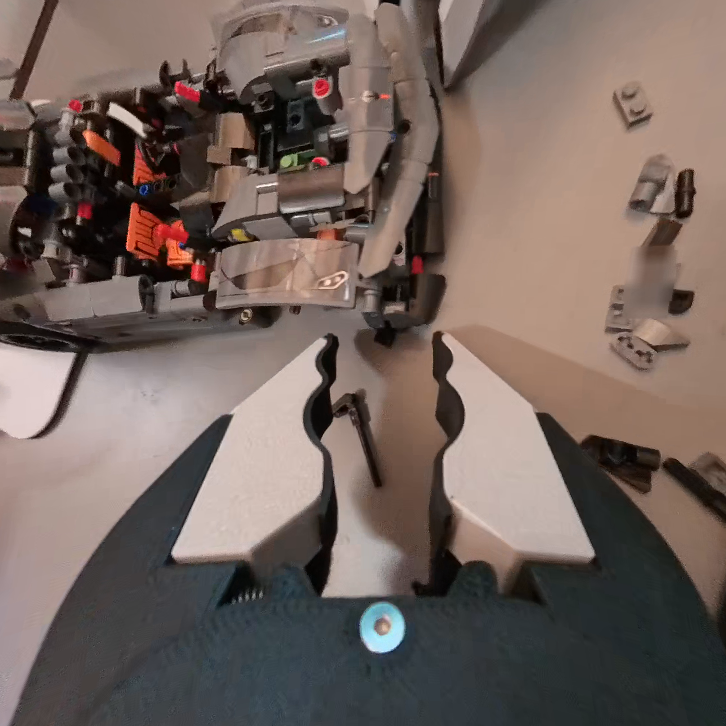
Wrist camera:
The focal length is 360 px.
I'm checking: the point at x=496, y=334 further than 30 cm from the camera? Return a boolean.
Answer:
false
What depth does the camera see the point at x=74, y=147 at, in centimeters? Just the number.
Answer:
16.3
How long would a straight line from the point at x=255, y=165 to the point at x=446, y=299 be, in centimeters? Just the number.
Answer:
9.5
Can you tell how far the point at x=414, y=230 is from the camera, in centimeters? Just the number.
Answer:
14.7
